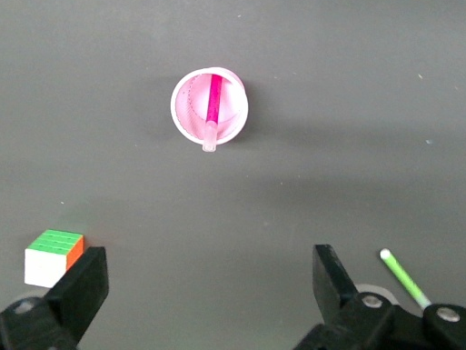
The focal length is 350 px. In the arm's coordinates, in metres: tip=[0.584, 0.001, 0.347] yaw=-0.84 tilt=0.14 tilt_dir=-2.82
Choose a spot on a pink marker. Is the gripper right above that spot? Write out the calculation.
Pink marker: at (211, 125)
Where the gripper would land: (240, 125)
Gap right in the picture ≈ -0.033 m
Gap up in the picture ≈ 0.014 m
Picture right, in the arm's axes = (cos(yaw), sin(yaw)) = (cos(-0.84), sin(-0.84)) = (0.667, -0.745)
Picture up, in the arm's axes = (-sin(yaw), cos(yaw)) = (0.745, 0.667)
Move = gap right * picture right + gap up * picture up = -0.033 * (0.667, -0.745) + 0.014 * (0.745, 0.667) = (-0.012, 0.034) m
Target = tip + move = (0.584, 0.001) + (-0.012, 0.034) = (0.572, 0.035) m
Distance to move = sqrt((-0.012)^2 + 0.034^2) = 0.036 m
Lined up (within 0.02 m)? 0.036 >= 0.02, so no
